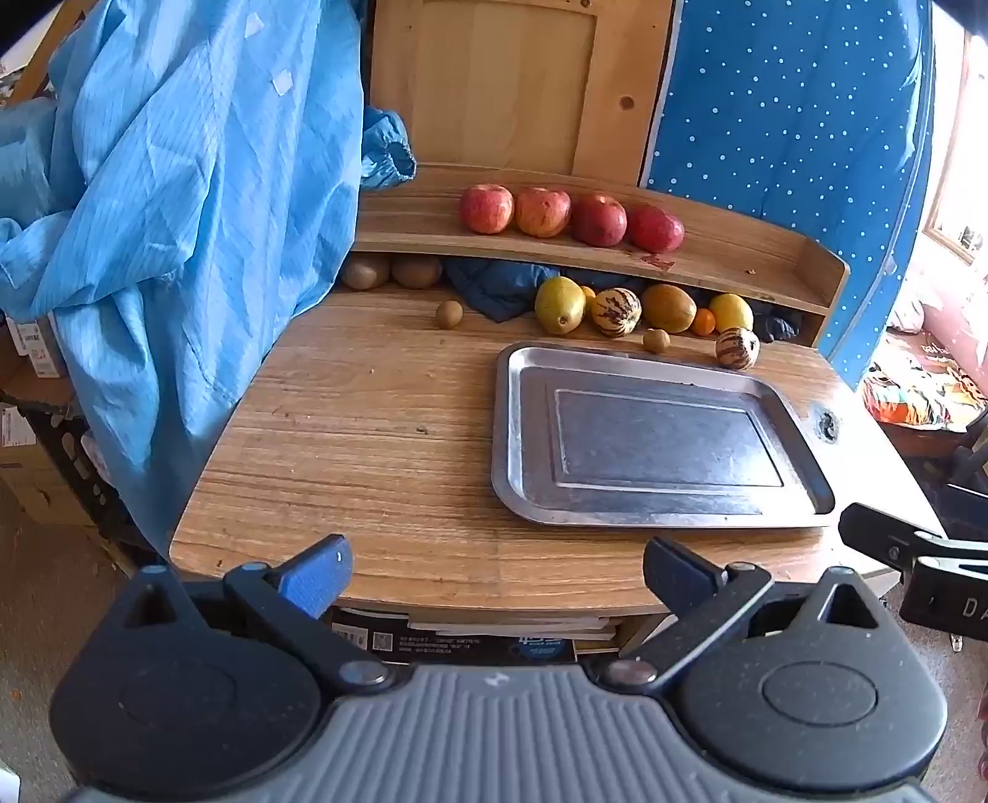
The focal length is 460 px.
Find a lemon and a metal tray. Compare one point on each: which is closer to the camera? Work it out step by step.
Lemon: pixel (560, 302), depth ~ 44.5 cm
Metal tray: pixel (609, 438), depth ~ 36.6 cm
Comparison: 36.6 < 44.5
Answer: metal tray
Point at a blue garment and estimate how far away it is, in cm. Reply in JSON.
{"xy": [180, 207], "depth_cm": 23.5}
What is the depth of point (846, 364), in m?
0.63
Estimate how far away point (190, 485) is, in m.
0.36
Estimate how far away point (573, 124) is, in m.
0.47
